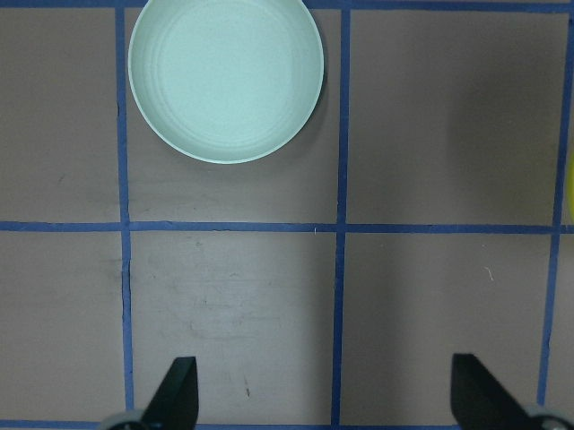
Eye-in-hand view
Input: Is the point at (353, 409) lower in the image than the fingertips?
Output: yes
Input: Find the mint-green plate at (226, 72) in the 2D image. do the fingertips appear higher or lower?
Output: lower
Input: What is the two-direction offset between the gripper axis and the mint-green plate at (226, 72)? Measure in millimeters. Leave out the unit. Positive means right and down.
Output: -80, -181
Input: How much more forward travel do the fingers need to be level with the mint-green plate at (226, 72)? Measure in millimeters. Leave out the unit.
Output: 305
